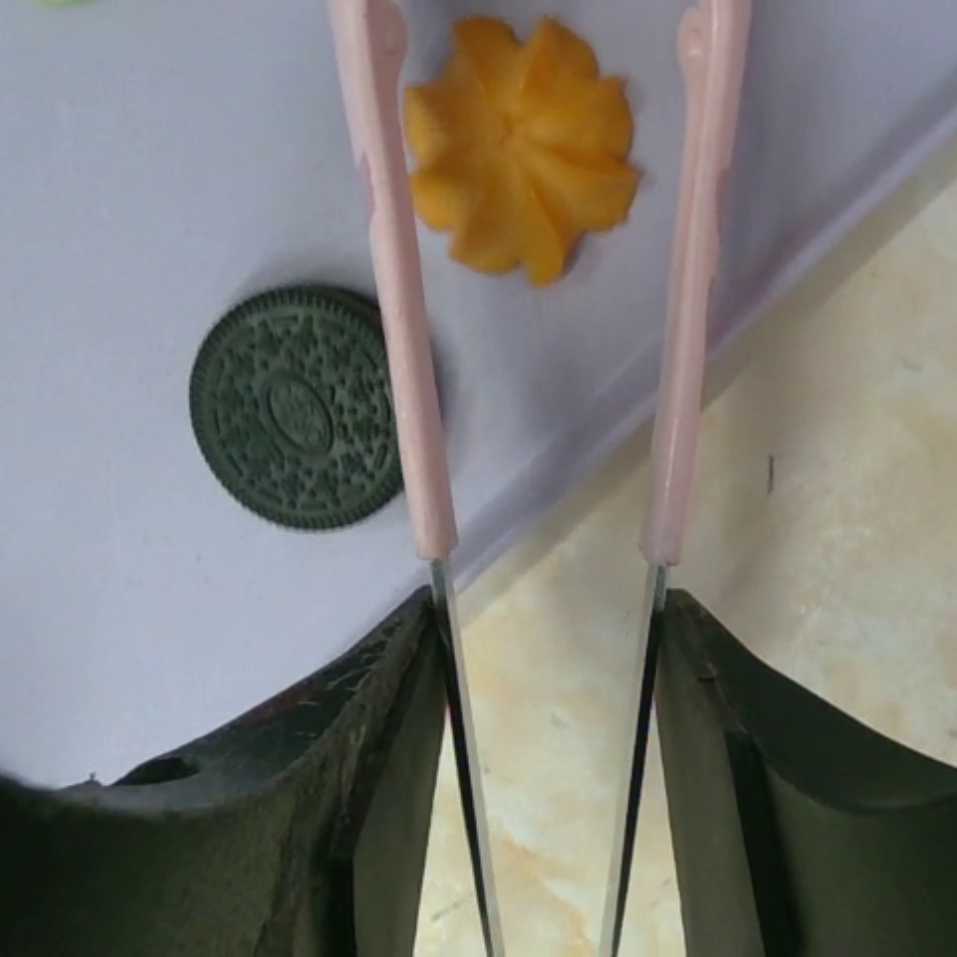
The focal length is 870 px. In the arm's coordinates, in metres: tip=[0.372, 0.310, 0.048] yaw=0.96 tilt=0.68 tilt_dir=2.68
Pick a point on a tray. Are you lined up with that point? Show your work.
Tray: pixel (34, 174)
Where the gripper would land, going straight down: (574, 556)
Error right in the picture ≈ -0.107 m
Error up in the picture ≈ 0.074 m
Picture right, in the arm's axes = (cos(yaw), sin(yaw)) = (cos(0.96), sin(0.96)) = (0.574, 0.819)
Picture up, in the arm's axes = (-sin(yaw), cos(yaw)) = (-0.819, 0.574)
Move = error right · picture right + error up · picture up = -0.107 · (0.574, 0.819) + 0.074 · (-0.819, 0.574) = (-0.122, -0.045) m
Target = tip + move = (0.372, 0.310) + (-0.122, -0.045) = (0.250, 0.265) m
Length of the move = √((-0.122)² + (-0.045)²) = 0.130 m
Lined up (within 0.02 m)? 0.130 ≥ 0.02, so no
